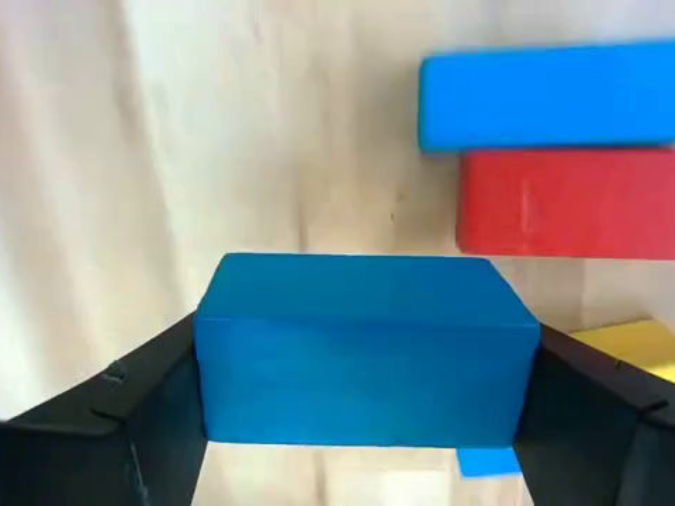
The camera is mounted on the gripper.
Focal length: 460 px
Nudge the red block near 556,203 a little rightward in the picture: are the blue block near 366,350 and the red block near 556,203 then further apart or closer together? Further apart.
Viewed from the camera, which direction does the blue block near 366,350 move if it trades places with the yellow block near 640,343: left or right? Right.
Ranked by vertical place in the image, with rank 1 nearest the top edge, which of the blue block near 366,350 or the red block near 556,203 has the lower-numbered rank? The red block.
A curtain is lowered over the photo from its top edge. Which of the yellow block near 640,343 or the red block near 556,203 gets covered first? The red block.
